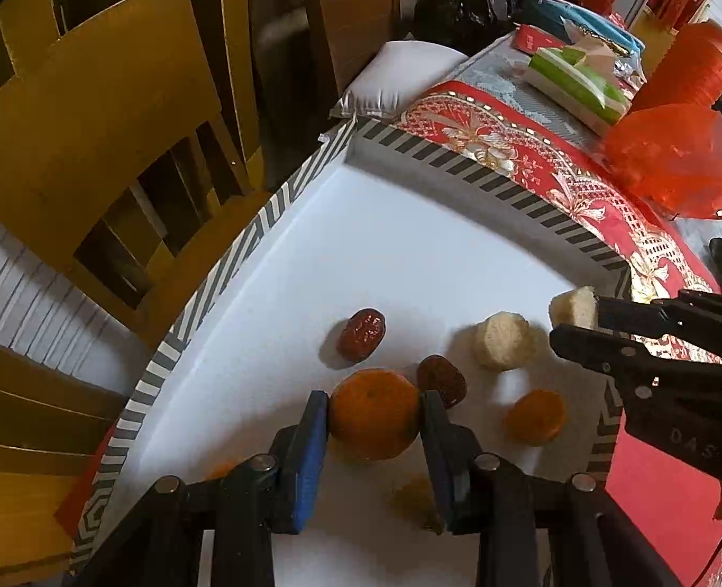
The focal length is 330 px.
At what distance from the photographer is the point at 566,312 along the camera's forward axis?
0.476ft

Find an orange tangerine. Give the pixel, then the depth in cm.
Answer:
(374, 413), 10.4 cm

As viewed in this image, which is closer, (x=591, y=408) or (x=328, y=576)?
(x=328, y=576)

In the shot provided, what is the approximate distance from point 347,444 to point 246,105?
731 mm

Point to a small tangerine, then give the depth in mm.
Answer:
[536,415], 132 mm

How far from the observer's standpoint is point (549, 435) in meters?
0.13

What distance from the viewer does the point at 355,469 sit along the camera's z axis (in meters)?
0.14

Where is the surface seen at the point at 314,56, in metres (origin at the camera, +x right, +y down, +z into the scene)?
(-0.102, -0.495, 0.543)

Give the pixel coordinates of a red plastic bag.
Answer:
(679,154)

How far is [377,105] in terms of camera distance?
0.60 m

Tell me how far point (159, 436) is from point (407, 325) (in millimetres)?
148

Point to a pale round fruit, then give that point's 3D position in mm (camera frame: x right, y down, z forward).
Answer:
[501,332], at (73, 20, 158)

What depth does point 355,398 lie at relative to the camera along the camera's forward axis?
107mm

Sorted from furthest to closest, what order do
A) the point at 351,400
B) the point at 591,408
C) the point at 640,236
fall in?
the point at 640,236
the point at 591,408
the point at 351,400

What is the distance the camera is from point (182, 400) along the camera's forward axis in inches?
5.67

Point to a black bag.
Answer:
[461,7]

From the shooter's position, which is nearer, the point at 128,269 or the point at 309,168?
the point at 309,168

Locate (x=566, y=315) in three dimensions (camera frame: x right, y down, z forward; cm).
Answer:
(10.7, 1.0, 14.5)

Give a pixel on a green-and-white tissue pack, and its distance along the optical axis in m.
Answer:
(578, 83), 0.302 m

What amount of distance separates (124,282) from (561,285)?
0.71 meters

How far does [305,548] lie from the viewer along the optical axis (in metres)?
0.12

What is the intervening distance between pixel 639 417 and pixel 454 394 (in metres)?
0.09

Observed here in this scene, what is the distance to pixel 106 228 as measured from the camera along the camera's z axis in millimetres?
429
